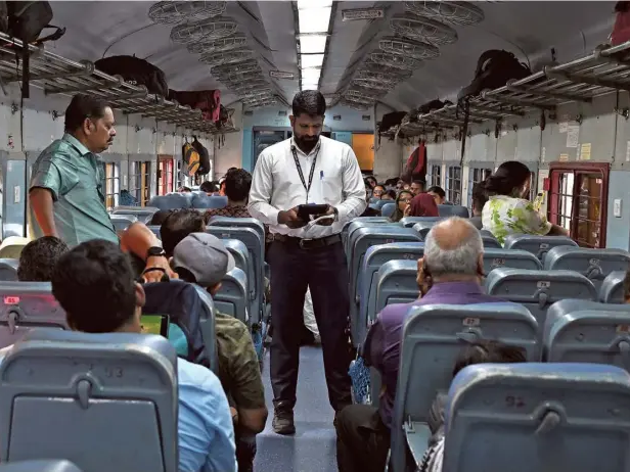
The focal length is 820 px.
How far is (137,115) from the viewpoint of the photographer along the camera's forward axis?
51.7 ft

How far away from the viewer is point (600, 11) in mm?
8452

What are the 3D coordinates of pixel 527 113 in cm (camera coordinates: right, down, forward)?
(323, -187, 1281)

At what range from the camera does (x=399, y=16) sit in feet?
34.0

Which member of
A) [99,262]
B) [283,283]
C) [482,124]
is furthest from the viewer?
[482,124]

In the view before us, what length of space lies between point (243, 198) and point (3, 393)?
6.33m

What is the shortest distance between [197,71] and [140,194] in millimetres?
3422

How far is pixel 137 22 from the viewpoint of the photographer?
11090 millimetres

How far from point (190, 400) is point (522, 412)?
3.08 ft

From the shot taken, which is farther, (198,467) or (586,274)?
(586,274)

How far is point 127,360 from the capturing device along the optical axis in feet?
6.92

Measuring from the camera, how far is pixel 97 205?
4677 millimetres

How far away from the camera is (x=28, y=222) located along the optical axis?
9.34 meters

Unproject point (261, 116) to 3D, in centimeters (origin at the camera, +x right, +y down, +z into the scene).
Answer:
(-185, -409, 2822)

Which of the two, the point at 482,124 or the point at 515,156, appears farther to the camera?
the point at 482,124

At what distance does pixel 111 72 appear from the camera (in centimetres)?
1177

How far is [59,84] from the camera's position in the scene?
970 centimetres

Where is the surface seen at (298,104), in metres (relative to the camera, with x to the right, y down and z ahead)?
(-0.10, -0.76, 4.78)

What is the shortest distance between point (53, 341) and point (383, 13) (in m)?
8.62

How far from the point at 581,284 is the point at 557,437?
2.23 metres

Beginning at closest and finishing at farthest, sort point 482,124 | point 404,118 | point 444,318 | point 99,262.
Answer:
point 99,262
point 444,318
point 482,124
point 404,118

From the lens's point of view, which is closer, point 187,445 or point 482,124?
point 187,445

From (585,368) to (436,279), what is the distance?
1417 mm
